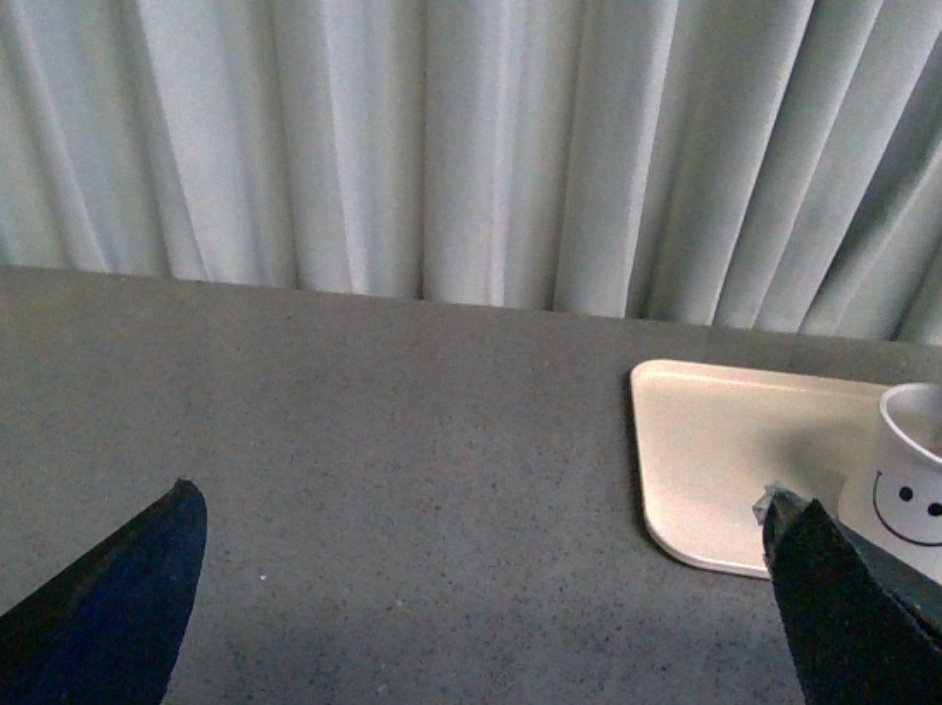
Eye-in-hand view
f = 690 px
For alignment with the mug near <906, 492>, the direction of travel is right.
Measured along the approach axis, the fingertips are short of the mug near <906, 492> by 21 centimeters.
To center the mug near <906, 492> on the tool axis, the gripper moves 26 centimeters to the right and 18 centimeters down.
